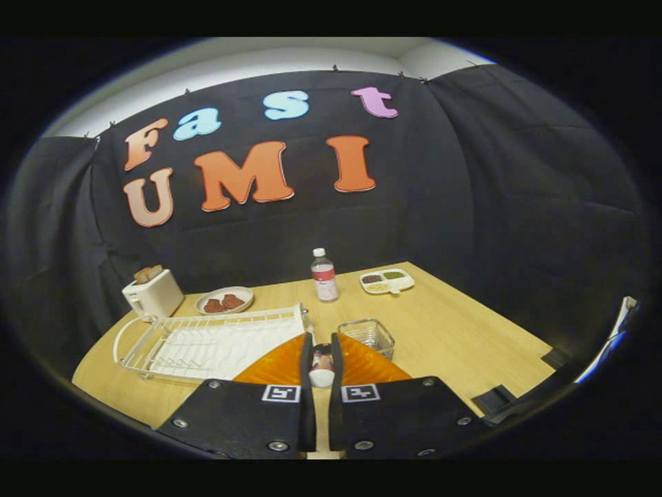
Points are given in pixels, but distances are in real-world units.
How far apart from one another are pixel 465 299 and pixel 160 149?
4.009 ft

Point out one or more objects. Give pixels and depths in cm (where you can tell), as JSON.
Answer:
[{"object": "white toaster", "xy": [153, 292], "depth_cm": 51.5}, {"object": "small wire basket", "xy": [367, 335]}, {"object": "white wire dish rack", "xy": [212, 343]}, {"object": "water bottle", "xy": [324, 275]}, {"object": "orange plate", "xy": [276, 368]}, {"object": "table", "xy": [460, 324], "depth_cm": 42.2}]

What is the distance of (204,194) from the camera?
2.352 feet

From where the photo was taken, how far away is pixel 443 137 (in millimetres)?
759

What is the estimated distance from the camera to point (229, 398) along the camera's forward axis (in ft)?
0.192

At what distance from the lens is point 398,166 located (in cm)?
79.7

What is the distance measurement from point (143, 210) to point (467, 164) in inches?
55.03

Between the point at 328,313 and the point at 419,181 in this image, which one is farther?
the point at 419,181

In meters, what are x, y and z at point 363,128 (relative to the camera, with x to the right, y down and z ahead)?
(0.133, -0.525, 0.741)

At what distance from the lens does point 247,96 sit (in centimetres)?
63.5

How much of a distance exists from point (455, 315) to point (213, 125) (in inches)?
41.05

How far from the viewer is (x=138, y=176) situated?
2.092 ft

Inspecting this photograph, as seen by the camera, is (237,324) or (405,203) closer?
(237,324)

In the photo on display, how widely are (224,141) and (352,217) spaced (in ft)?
1.917

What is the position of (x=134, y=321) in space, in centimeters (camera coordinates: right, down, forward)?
(-66.8, 28.1, 51.5)

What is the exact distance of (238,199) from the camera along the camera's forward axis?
74.3cm

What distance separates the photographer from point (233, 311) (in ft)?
1.884

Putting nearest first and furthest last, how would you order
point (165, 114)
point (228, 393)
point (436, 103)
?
point (228, 393) < point (165, 114) < point (436, 103)
